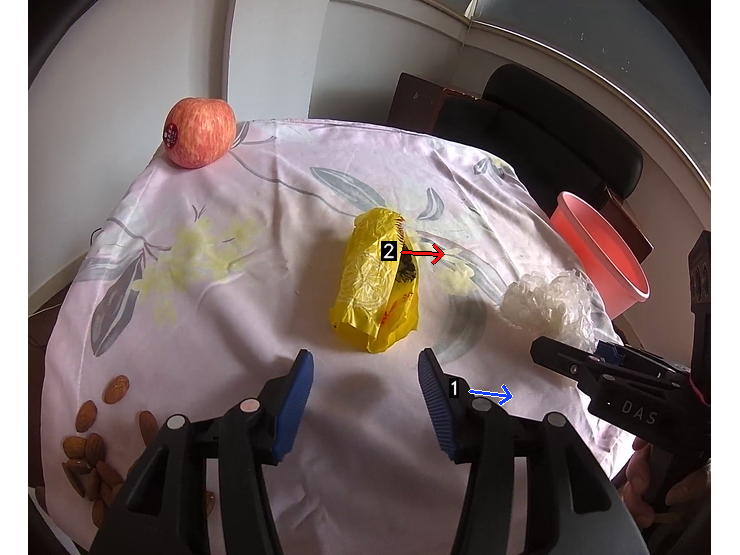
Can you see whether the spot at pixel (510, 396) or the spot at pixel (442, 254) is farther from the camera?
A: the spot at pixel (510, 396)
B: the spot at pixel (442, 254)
B
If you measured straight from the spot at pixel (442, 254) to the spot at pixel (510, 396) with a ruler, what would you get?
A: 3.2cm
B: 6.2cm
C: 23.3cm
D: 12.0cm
D
